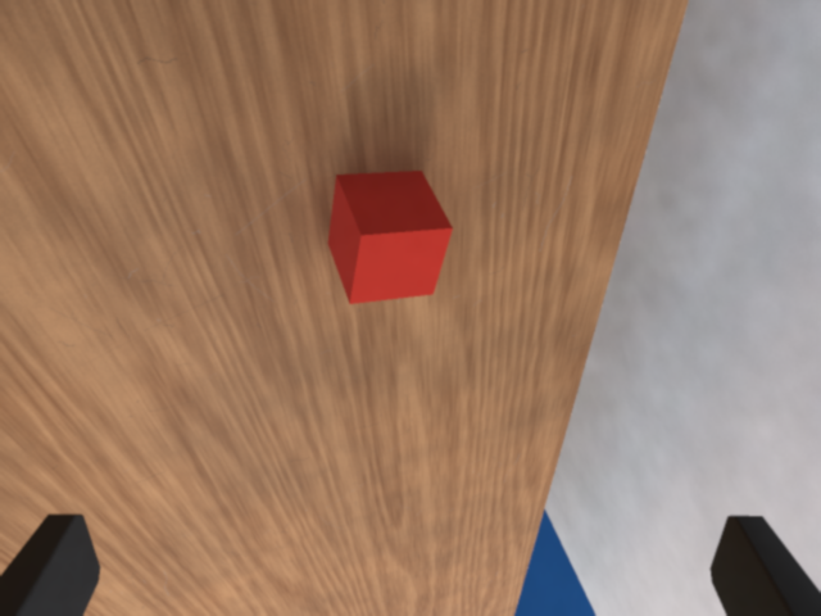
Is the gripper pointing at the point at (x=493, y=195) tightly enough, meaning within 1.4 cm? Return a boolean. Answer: false
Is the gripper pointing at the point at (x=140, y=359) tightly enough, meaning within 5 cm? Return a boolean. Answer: false
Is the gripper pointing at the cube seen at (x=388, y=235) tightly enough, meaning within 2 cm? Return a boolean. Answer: true
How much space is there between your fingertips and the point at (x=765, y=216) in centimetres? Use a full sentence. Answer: The distance separating the point at (x=765, y=216) from the fingertips is 28.2 cm.
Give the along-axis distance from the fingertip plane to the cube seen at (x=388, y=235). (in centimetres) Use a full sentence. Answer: Moving straight along its axis, the tool tip reaches the level of the cube seen at (x=388, y=235) after 10.7 cm.
